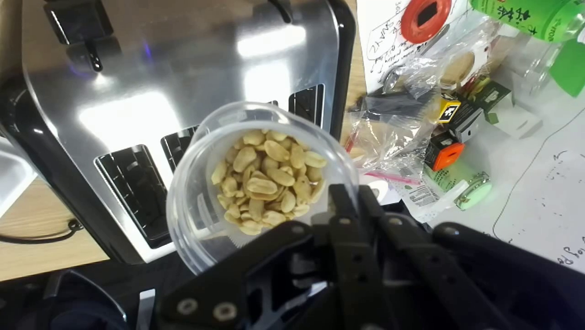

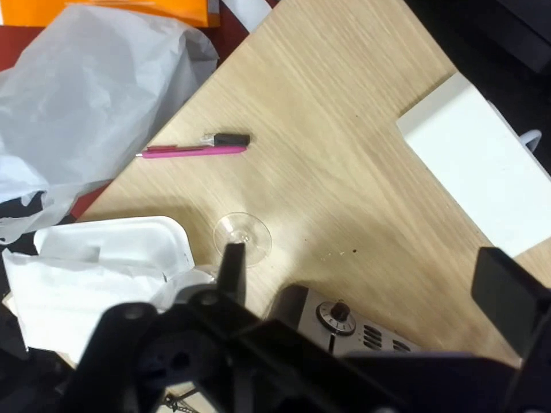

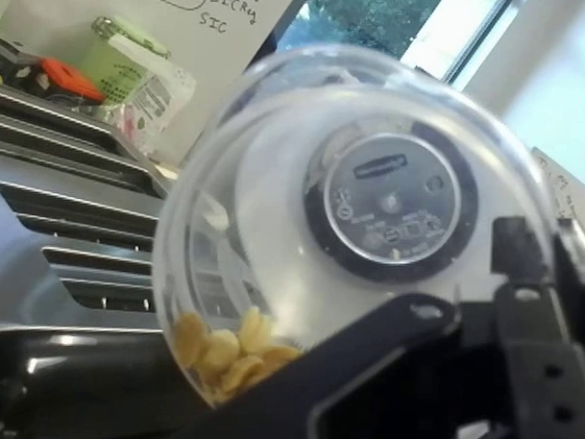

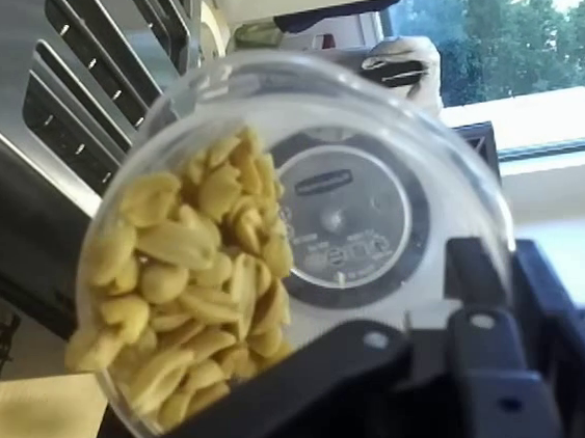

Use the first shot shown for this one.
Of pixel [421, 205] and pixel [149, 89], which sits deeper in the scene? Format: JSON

{"result": "pixel [421, 205]"}

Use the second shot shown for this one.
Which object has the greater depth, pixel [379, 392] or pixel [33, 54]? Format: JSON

{"result": "pixel [33, 54]"}

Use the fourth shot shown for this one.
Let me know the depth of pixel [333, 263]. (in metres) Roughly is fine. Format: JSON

{"result_m": 0.20}

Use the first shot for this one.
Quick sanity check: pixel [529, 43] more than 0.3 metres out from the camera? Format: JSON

{"result": true}

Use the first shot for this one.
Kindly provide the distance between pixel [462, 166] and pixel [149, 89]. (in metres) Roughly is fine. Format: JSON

{"result_m": 0.84}

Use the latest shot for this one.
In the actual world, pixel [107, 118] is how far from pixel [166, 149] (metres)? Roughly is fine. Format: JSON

{"result_m": 0.18}

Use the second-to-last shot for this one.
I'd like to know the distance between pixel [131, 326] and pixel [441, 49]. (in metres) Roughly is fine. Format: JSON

{"result_m": 4.48}

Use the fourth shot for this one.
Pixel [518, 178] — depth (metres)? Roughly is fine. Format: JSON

{"result_m": 4.39}

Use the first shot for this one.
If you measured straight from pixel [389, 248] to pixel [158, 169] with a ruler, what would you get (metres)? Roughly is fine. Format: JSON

{"result_m": 0.24}

